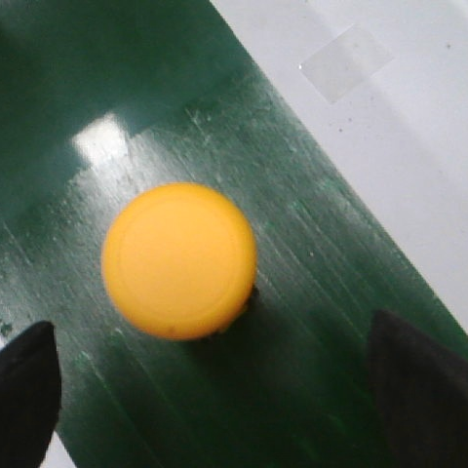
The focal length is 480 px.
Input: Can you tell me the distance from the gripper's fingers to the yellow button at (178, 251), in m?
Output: Close to 0.028 m.
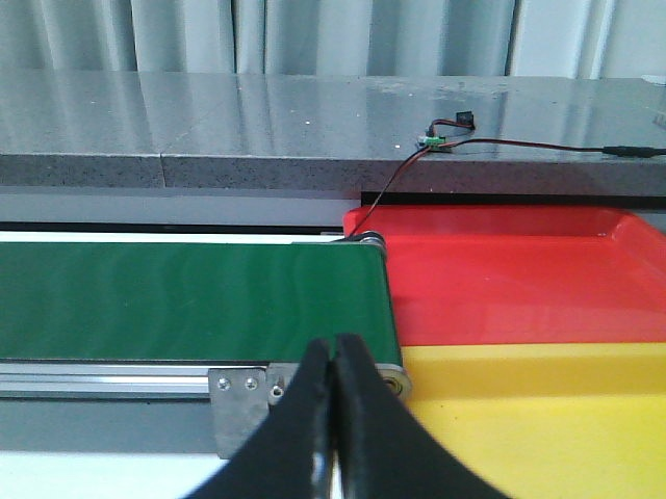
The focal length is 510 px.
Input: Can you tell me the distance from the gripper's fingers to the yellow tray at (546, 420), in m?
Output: Close to 0.280 m.
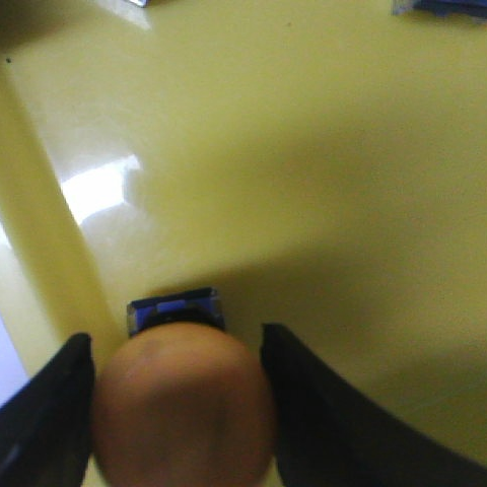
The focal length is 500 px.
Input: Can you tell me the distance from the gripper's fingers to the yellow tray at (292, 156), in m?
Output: Close to 0.085 m.
